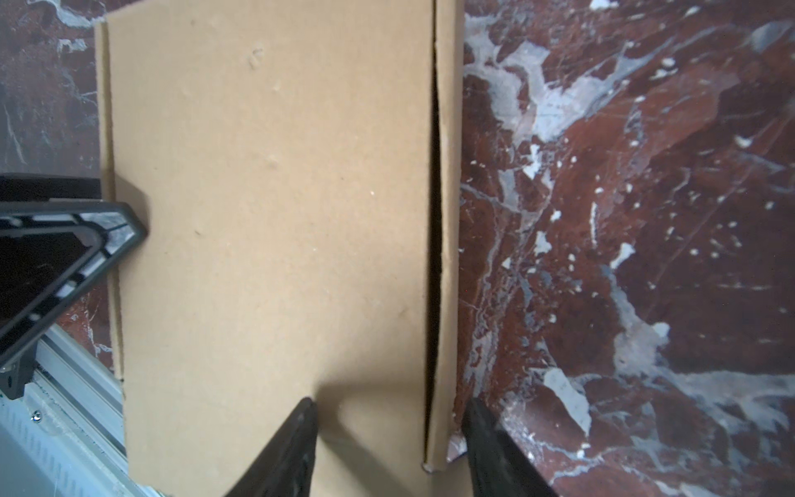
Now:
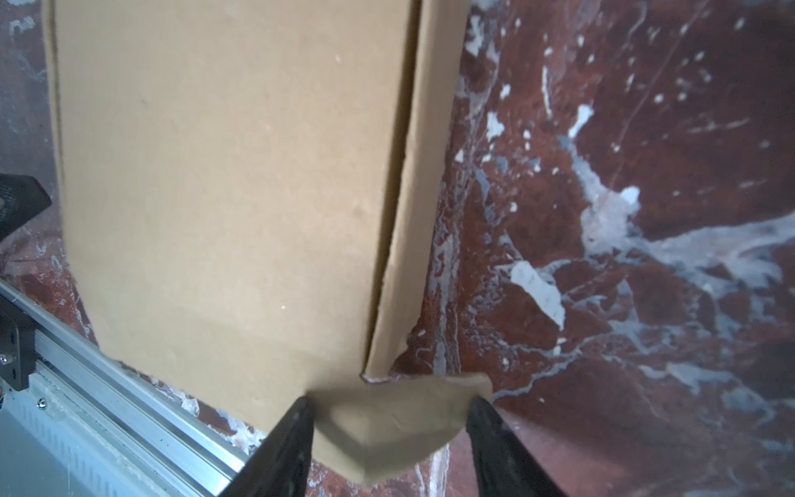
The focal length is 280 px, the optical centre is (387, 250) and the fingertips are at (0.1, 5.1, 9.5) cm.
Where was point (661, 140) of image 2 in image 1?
[693, 288]
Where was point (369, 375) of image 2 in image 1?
[429, 465]
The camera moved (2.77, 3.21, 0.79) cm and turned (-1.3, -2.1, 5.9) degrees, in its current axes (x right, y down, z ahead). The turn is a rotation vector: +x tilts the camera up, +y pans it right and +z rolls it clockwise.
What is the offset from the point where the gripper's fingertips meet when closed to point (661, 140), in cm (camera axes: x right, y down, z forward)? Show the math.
Match in image 1: (693, 288)
Lens distortion: small, but non-square pixels can throw off triangulation
Depth ≈ 9.1 cm
Right of the camera ≈ 8.9 cm
Down from the camera ≈ -3.3 cm
Offset = (right, down, depth) − fingertips = (8.9, -3.3, 9.1) − (0.1, 5.1, 9.5) = (8.8, -8.4, -0.4) cm
Is that point where the fingertips would close? no
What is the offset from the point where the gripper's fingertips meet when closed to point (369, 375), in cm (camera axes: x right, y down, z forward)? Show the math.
Match in image 1: (429, 465)
Lens distortion: small, but non-square pixels can throw off triangulation
Depth ≈ 8.7 cm
Right of the camera ≈ -0.6 cm
Down from the camera ≈ 3.6 cm
Offset = (right, down, depth) − fingertips = (-0.6, 3.6, 8.7) − (0.1, 5.1, 9.5) = (-0.7, -1.5, -0.8) cm
Is that point where the fingertips would close? maybe
